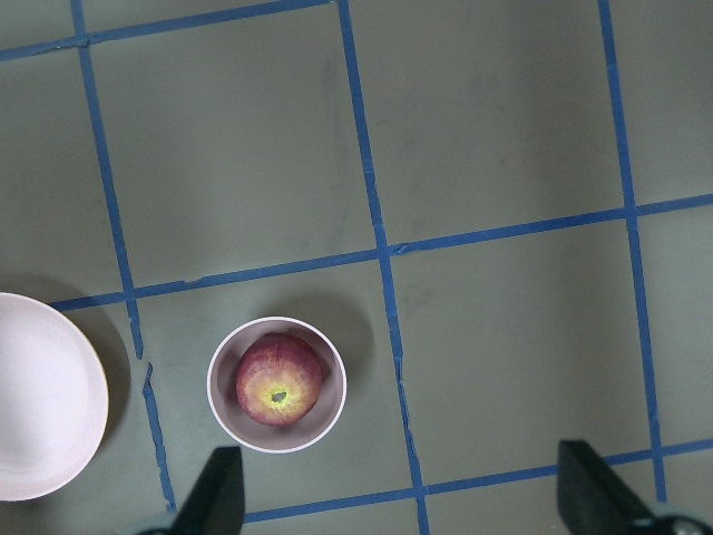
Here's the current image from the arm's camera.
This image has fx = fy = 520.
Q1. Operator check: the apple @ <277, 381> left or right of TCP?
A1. For the apple @ <277, 381>, it's left.

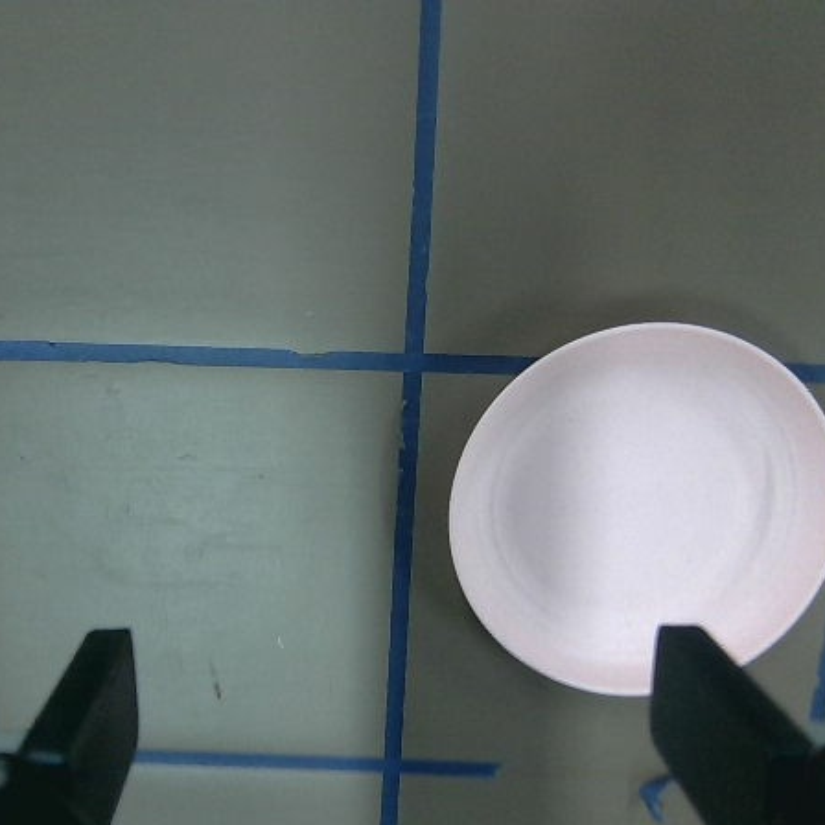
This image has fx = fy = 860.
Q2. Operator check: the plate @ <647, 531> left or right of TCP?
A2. For the plate @ <647, 531>, it's right.

